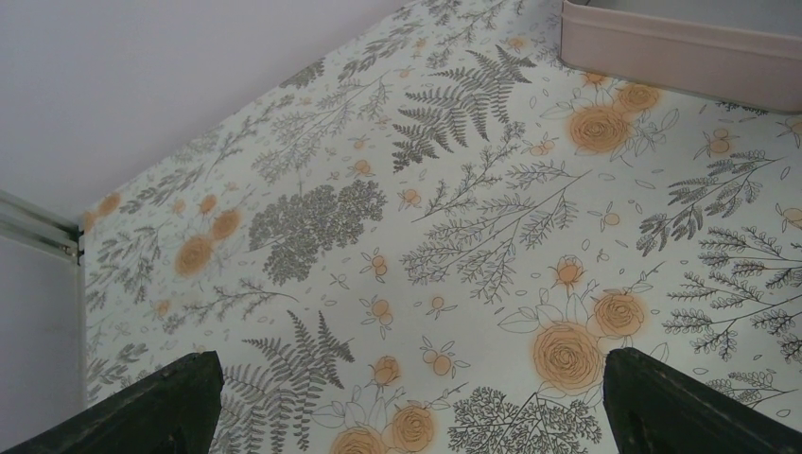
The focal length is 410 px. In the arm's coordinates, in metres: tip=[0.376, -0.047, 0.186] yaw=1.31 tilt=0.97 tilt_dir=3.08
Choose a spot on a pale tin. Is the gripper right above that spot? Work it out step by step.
Pale tin: at (681, 52)
Where the gripper would land: (496, 422)
Gap right in the image ≈ 0.153 m
Gap up in the image ≈ 0.220 m
Image right, in the arm's axes = (cos(yaw), sin(yaw)) = (cos(1.31), sin(1.31)) = (0.258, 0.966)
Image up, in the arm's axes = (-sin(yaw), cos(yaw)) = (-0.966, 0.258)
Move = gap right · image right + gap up · image up = 0.153 · (0.258, 0.966) + 0.220 · (-0.966, 0.258) = (-0.173, 0.205) m
Goal = tip + move = (0.376, -0.047) + (-0.173, 0.205) = (0.203, 0.158) m
Distance to move = √((-0.173)² + 0.205²) = 0.268 m
Lined up (within 0.02 m)? 0.268 ≥ 0.02, so no
